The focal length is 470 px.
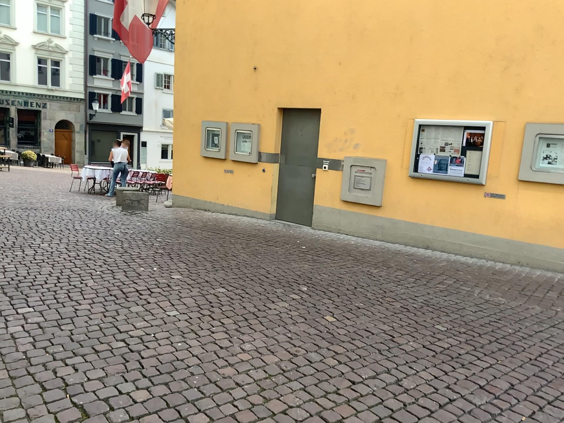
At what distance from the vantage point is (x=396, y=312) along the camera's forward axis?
13.5 ft

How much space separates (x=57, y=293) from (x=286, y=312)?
193 cm

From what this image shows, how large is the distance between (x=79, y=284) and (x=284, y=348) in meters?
2.10

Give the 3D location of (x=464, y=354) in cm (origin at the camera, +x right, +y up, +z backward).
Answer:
(132, -100, -330)

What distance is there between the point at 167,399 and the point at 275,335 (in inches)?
44.3

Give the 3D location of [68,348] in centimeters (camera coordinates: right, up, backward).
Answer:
(-131, -85, -294)

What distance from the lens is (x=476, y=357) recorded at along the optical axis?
10.7ft

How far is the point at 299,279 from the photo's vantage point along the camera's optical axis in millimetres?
4945

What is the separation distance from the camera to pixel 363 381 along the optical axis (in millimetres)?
2811

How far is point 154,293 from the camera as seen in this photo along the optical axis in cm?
412

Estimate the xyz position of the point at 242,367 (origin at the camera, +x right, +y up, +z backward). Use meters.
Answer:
(-0.21, -0.96, -2.88)

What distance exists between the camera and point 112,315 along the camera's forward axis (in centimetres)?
353

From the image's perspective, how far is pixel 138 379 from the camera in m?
2.63

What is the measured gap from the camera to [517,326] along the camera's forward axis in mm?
3984

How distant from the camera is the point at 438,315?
13.6 ft
